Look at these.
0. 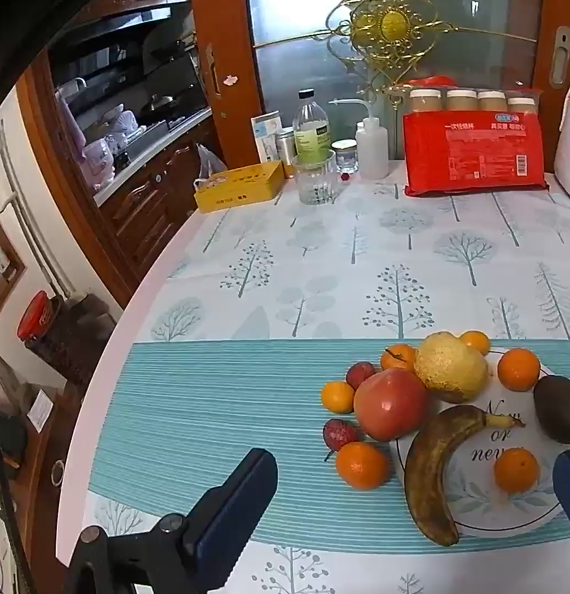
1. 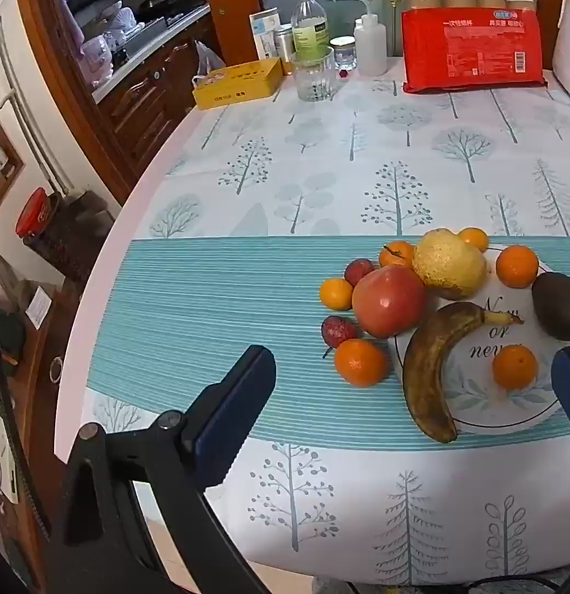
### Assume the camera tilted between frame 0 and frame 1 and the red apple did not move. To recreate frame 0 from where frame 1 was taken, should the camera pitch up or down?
up

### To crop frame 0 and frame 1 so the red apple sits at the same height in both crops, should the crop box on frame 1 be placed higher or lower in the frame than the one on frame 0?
higher

